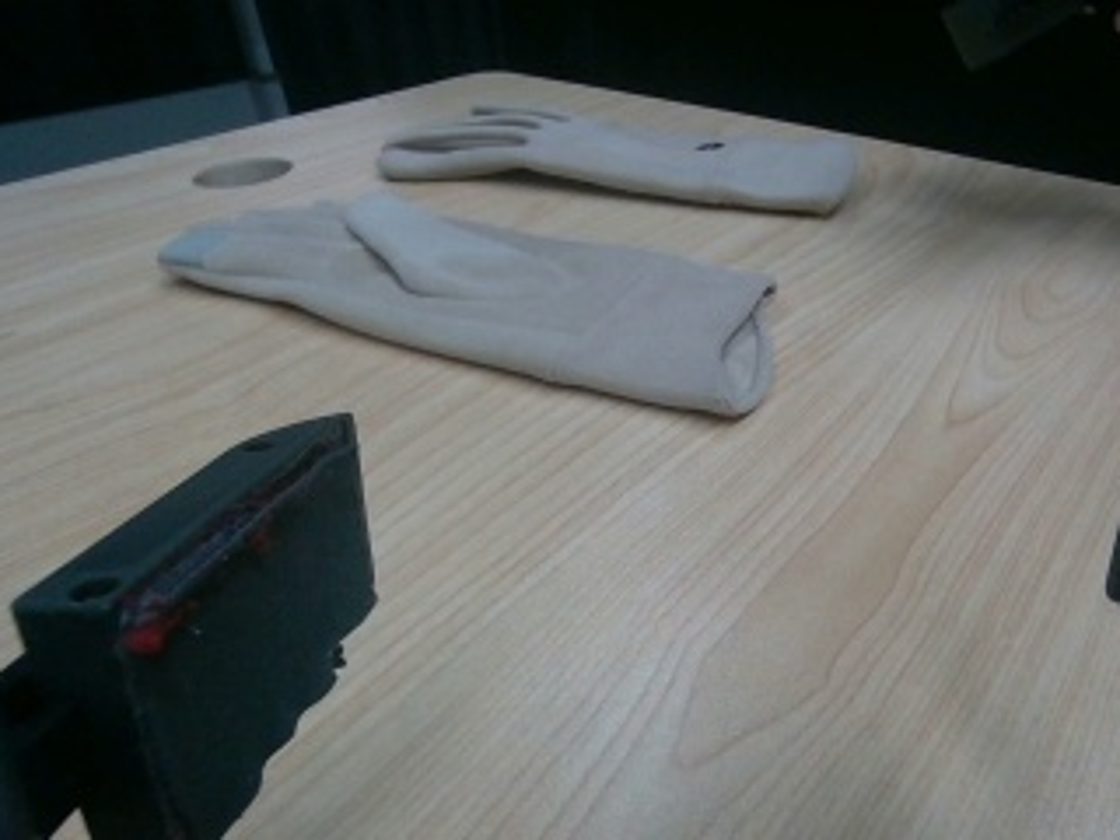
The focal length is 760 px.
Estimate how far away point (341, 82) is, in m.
1.288
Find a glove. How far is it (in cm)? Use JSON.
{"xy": [764, 173], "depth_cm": 36.4}
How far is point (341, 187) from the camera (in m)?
0.388
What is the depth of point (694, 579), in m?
0.172
